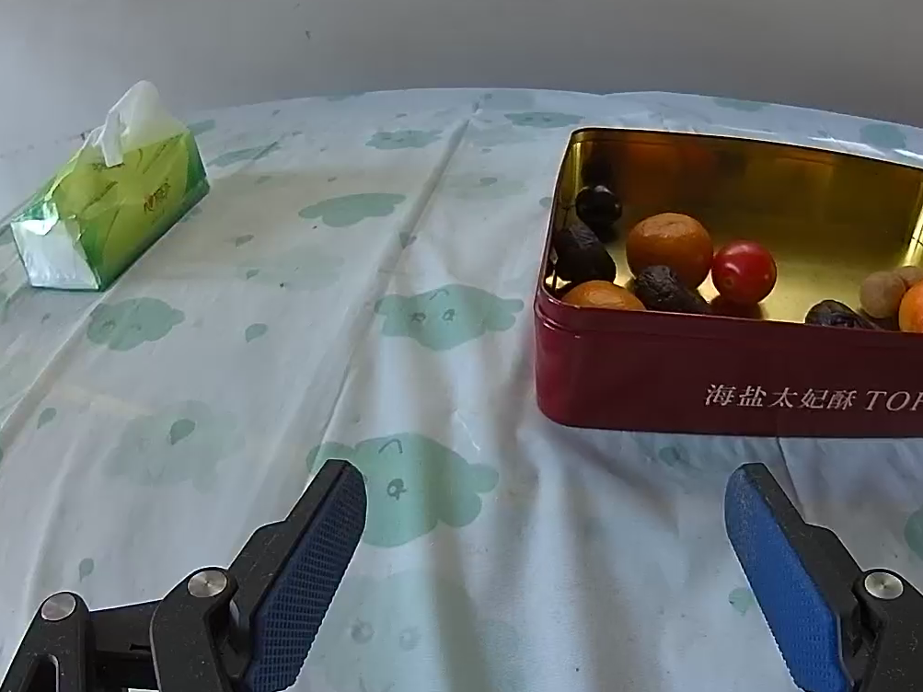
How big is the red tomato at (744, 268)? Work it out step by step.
Actual size: about 2.9 cm
Opposite edges: (744, 241), (744, 304)
Apparent size = 304 - 241 = 63 px
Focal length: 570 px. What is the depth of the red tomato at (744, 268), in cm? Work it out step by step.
Depth = focal length * actual size / apparent size = 570 * 2.9 / 63 = 26.2 cm
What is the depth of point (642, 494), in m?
0.176
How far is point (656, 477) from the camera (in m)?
0.181
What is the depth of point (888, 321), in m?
0.240
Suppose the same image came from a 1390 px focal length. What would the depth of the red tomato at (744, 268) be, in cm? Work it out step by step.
Depth = focal length * actual size / apparent size = 1390 * 2.9 / 63 = 64.0 cm
